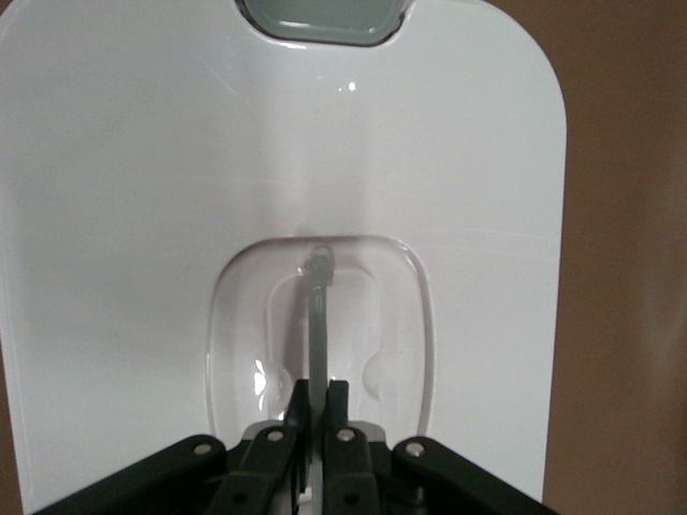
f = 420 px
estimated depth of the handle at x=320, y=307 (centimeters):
15.8
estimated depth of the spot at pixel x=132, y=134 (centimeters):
14.8
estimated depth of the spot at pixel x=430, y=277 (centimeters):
18.1
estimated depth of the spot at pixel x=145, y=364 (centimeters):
16.1
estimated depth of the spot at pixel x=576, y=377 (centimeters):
46.7
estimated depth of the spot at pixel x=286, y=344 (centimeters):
17.2
